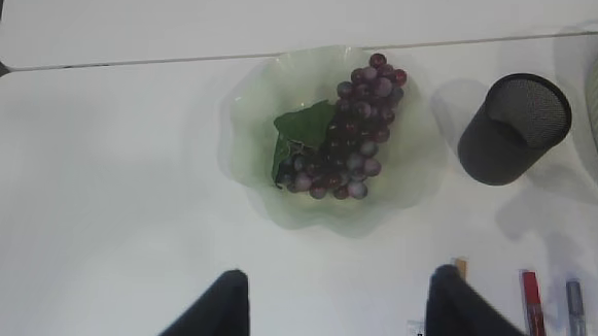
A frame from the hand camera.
Query: Ignoring horizontal offset, is the green leaf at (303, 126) down or up from the grape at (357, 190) in the frame?
Result: up
Query: fingertips to the left of the grape? Answer yes or no.
Result: yes
Query: Is the gripper's fingertip position past the green leaf after moving 80 centimetres forward? Answer yes or no.
Result: yes
Query: From the camera's view, does the gripper sit left or right of the green leaf?
Result: right
Query: Moving forward 20 centimetres, would the gripper's fingertips go farther than the grape? Answer yes or no.
Result: no
